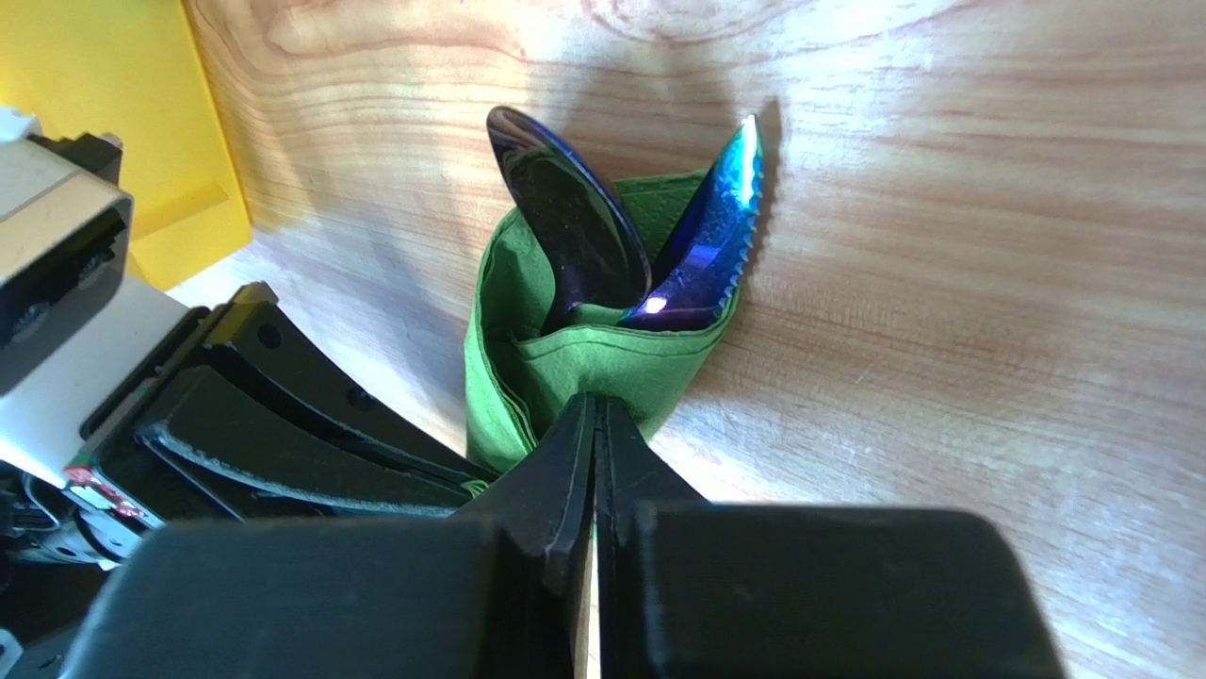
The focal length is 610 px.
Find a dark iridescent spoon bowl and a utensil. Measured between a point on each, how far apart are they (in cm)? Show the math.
Dark iridescent spoon bowl: pixel (567, 204), depth ≈ 11.4 cm
Utensil: pixel (701, 260), depth ≈ 10.5 cm
Gap across the image ≈ 2.6 cm
Depth gap = 11.4 - 10.5 = 0.9 cm
Distance = √(gap across the image² + depth gap²) = √(2.6² + 0.9²) = 2.8 cm
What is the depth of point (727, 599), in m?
0.031
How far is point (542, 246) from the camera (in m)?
0.126
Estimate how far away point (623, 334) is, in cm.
12.0
